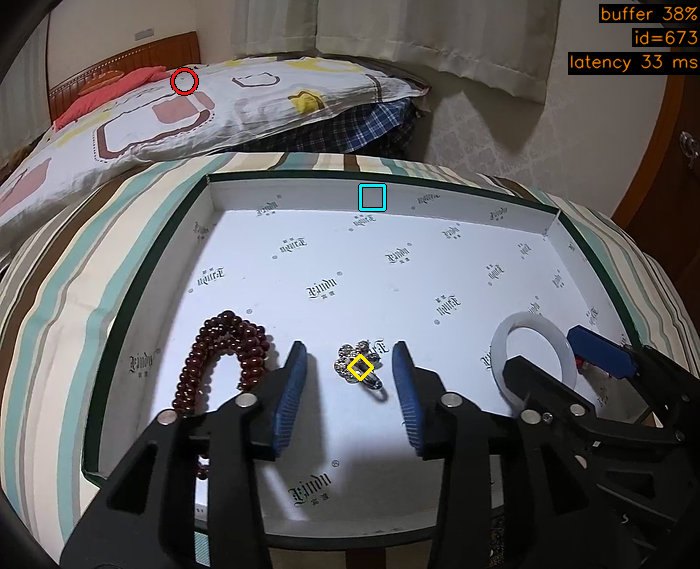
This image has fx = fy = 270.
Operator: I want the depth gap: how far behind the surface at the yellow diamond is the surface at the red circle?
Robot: Roughly 17.9 inches
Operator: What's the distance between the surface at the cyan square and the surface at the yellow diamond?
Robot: Roughly 5.2 inches
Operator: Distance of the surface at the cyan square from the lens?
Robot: Roughly 8.0 inches
